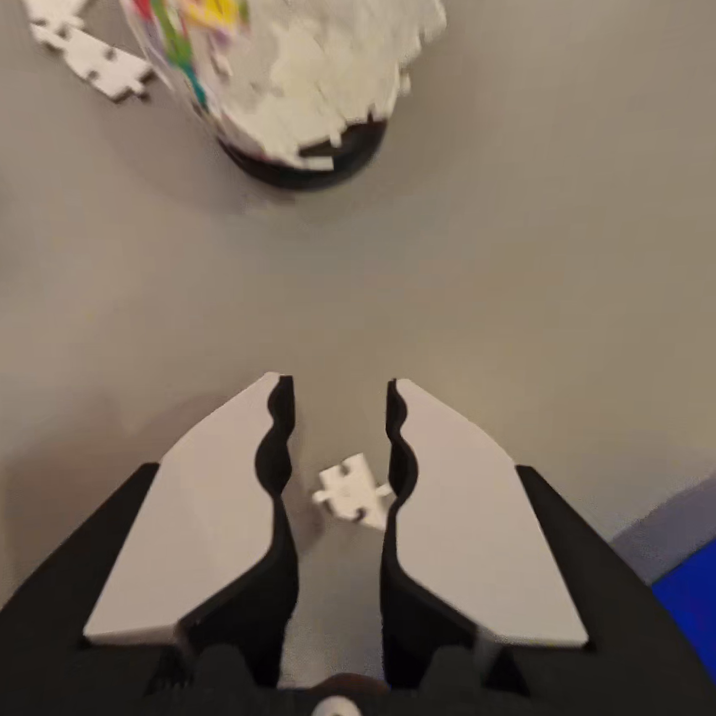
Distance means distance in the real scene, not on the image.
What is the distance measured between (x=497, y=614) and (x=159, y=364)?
19.2cm

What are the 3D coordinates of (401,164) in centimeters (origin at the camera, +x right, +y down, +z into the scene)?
(2.1, -9.6, 25.0)

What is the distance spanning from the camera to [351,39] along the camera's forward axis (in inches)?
9.45

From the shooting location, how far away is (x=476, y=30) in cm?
27.1

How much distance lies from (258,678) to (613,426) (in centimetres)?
22.0

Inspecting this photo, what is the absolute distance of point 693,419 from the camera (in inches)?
9.77

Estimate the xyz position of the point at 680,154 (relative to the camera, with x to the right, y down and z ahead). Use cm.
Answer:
(17.9, -10.8, 27.7)

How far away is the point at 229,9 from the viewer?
0.138m

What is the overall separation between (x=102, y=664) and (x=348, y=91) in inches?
9.95

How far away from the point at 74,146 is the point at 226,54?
4.97 inches

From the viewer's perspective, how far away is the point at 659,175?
0.273 m

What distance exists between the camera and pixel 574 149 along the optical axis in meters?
0.268

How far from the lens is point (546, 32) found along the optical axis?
27.8 centimetres

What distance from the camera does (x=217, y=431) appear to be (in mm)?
98

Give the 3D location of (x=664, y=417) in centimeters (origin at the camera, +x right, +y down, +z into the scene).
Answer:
(16.4, 3.6, 24.6)

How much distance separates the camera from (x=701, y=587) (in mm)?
203

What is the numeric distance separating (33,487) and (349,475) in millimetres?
146

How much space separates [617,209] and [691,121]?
0.071 metres
